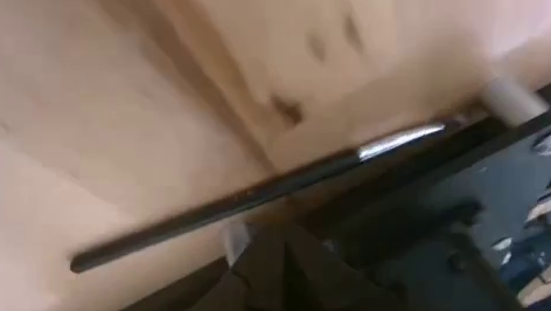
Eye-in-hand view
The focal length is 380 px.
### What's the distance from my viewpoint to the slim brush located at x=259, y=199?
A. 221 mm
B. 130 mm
B

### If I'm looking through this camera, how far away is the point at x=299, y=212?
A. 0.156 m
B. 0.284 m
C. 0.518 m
A

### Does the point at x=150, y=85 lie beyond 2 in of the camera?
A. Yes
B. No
A

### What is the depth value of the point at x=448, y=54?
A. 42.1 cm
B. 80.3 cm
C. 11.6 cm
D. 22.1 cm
C

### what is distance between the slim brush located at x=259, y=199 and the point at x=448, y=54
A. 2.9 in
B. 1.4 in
A

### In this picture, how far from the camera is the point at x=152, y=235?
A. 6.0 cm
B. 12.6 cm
B

